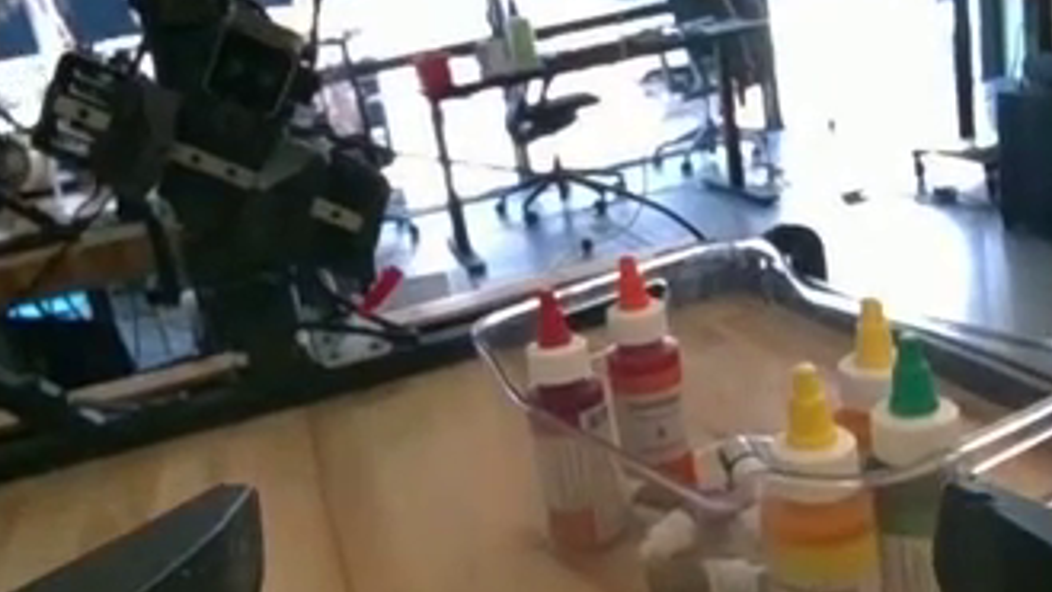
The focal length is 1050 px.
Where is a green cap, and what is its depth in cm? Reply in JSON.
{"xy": [909, 401], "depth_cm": 33.4}
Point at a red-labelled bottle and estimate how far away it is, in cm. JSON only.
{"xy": [647, 379], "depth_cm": 48.6}
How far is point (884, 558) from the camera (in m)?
0.329
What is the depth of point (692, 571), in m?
0.409
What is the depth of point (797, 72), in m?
4.824
